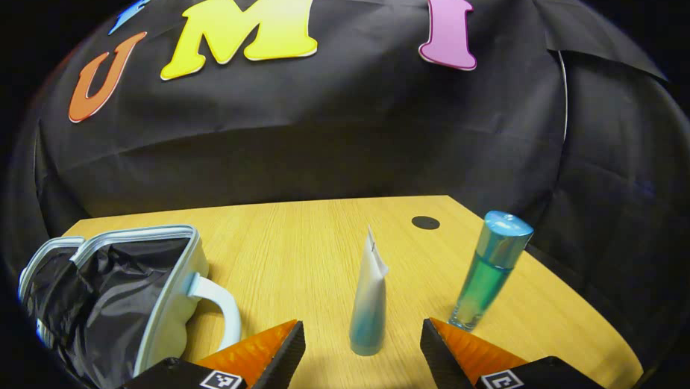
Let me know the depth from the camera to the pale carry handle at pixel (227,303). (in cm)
17.2
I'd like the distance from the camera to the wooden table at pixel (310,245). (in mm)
350
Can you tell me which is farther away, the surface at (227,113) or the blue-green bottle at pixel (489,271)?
surface at (227,113)
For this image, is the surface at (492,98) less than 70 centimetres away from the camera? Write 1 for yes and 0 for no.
1
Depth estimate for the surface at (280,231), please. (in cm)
38.7
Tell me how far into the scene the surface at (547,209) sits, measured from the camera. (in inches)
21.6
